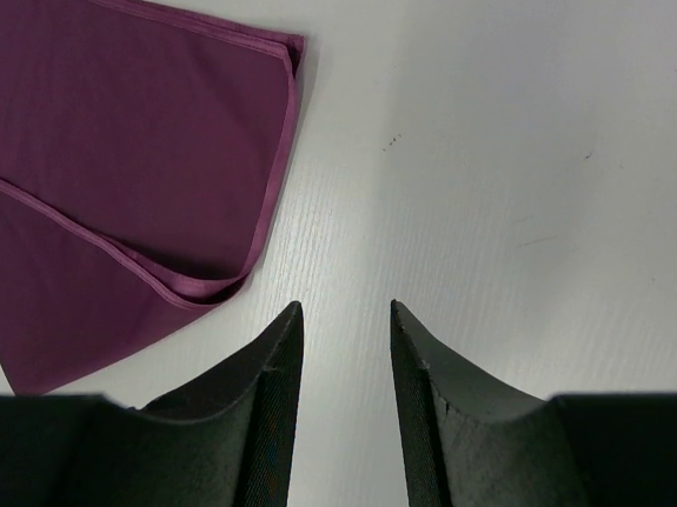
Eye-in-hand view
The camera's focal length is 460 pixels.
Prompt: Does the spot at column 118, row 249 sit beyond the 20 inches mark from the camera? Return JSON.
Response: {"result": false}

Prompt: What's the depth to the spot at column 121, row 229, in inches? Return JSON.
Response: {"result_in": 13.1}

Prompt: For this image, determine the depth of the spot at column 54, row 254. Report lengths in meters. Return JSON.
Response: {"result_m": 0.356}

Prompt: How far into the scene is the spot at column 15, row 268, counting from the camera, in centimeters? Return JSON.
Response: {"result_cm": 37.0}

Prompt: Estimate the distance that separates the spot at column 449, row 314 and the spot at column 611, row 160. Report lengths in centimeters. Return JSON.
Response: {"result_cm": 11.9}

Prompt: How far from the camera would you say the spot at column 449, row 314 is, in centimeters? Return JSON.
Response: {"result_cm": 26.9}

